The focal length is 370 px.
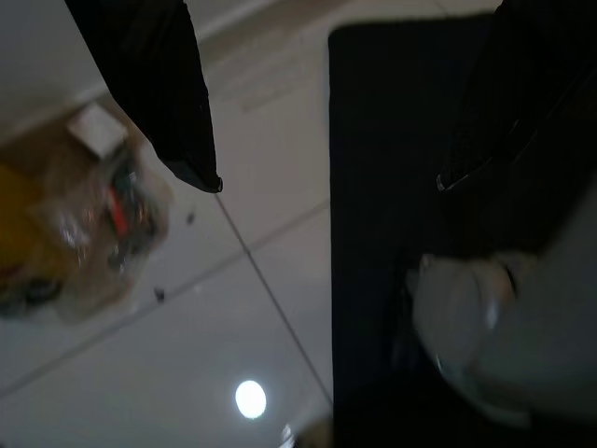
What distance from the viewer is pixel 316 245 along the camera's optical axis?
2.002ft

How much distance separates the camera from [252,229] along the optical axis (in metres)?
0.628

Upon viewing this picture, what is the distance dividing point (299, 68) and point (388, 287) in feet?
1.457

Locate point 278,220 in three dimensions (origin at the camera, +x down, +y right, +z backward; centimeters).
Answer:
(-2.0, -3.7, -62.8)

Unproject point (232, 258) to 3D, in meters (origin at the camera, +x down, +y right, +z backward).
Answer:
(0.043, -0.113, -0.617)

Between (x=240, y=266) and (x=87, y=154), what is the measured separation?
319mm

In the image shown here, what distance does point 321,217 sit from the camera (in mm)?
622

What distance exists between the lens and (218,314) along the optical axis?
0.595 m

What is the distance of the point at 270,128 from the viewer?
2.211ft

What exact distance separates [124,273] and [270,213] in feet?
0.865

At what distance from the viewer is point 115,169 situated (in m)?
0.617

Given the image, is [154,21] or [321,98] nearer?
[154,21]

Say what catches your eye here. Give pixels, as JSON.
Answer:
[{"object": "black mat", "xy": [392, 188]}]

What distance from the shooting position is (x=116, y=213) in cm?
60.2

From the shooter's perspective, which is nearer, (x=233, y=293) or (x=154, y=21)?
(x=154, y=21)

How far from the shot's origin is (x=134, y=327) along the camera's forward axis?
603 mm

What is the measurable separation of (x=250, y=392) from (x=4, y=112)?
1.873 feet

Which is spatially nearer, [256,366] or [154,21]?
[154,21]
